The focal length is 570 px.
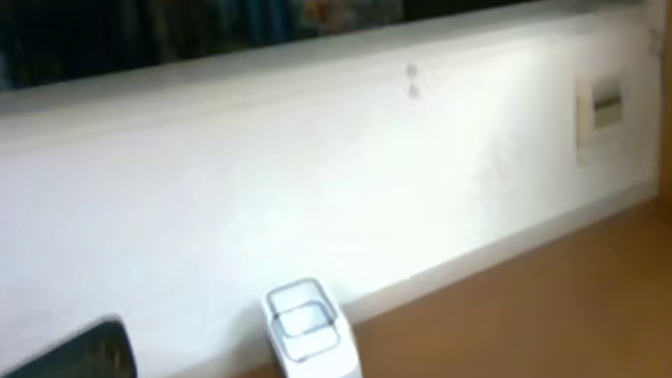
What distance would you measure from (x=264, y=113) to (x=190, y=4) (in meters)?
0.155

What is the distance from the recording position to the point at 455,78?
829 mm

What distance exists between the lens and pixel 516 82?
879 mm

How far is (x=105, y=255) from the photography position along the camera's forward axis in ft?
2.299

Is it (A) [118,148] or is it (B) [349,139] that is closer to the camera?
(A) [118,148]

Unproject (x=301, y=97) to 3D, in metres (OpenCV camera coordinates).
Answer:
(-0.043, -0.119, 0.740)

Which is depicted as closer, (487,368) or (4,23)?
(4,23)

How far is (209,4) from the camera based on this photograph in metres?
0.678

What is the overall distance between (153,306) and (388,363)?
0.302m

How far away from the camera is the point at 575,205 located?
1.027m

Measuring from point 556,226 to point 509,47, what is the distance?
0.352 meters

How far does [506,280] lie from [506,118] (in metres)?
0.259

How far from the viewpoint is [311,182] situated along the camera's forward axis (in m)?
0.783

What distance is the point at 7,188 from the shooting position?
2.097 ft

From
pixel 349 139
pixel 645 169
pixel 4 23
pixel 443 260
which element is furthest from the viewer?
pixel 645 169

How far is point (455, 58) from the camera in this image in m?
0.818

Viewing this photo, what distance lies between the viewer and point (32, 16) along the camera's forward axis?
2.009 ft

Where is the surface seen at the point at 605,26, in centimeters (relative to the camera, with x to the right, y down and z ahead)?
(47.6, -28.7, 92.8)

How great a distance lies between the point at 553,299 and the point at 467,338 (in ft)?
0.498

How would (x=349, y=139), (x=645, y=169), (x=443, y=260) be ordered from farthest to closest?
(x=645, y=169) → (x=443, y=260) → (x=349, y=139)

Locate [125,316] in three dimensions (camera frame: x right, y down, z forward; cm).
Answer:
(-25.0, 15.3, 73.3)

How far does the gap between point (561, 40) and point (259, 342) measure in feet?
2.203
